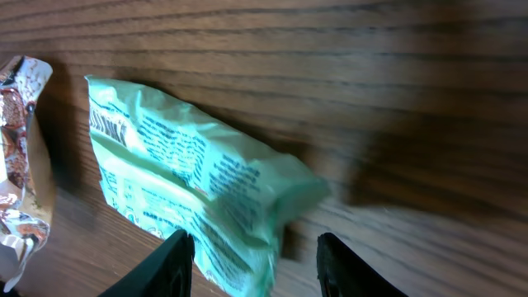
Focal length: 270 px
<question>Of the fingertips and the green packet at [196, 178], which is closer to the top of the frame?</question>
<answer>the green packet at [196, 178]</answer>
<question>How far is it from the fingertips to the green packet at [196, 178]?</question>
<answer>roughly 37 mm</answer>
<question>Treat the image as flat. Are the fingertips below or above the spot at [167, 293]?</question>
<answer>above</answer>
